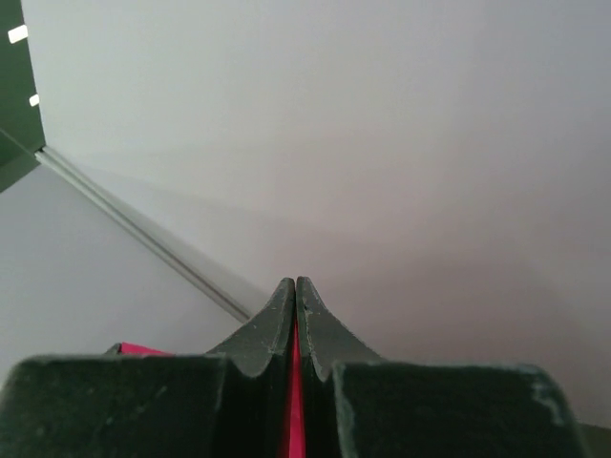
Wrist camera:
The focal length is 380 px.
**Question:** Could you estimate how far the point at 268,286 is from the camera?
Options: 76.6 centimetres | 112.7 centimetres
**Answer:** 76.6 centimetres

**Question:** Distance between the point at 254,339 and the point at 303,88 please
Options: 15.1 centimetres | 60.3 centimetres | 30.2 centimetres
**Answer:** 30.2 centimetres

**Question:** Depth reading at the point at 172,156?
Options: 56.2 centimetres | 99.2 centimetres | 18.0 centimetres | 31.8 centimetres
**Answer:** 56.2 centimetres

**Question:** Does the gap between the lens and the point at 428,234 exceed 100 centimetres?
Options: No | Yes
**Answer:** No

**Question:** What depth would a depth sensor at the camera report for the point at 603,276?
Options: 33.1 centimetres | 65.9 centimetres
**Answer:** 33.1 centimetres

